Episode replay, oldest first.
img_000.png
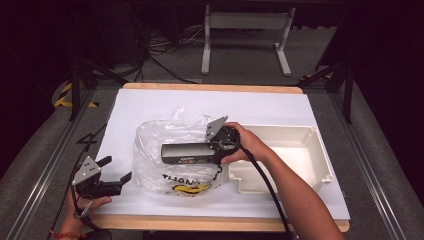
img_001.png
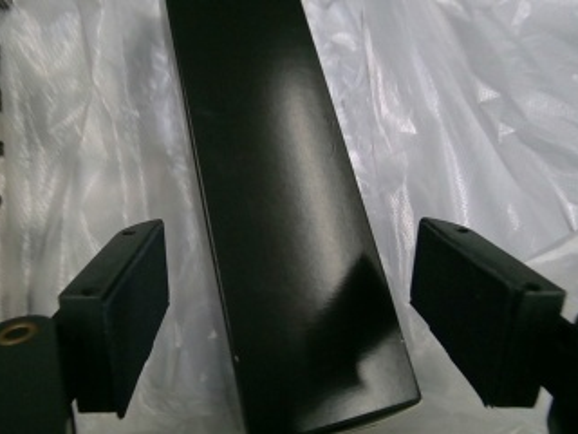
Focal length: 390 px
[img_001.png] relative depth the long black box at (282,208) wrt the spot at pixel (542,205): -6.4 centimeters
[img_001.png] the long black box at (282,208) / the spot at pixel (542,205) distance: 13.0 centimeters
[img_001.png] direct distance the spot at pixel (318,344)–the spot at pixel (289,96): 7.7 centimeters
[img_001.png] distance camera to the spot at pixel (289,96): 12.8 centimeters
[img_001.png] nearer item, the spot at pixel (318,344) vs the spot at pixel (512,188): The spot at pixel (318,344)
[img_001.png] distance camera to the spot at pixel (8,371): 5.1 centimeters
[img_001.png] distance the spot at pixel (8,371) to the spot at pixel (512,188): 19.8 centimeters
